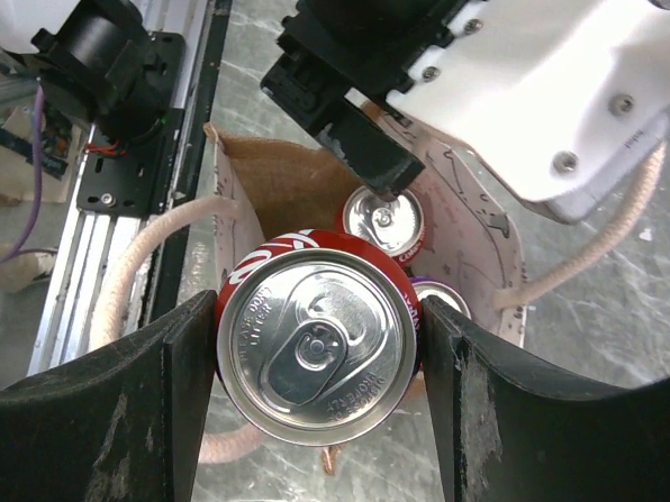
**What's the camera's distance to the point at 433,76?**
5.8 inches

**Camera-wise, the point at 429,190 or the point at 77,181, which is closer?**
The point at 429,190

**Can the camera see the red Coke can right now? Reply YES or NO.**
YES

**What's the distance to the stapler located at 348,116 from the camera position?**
No stapler in this image

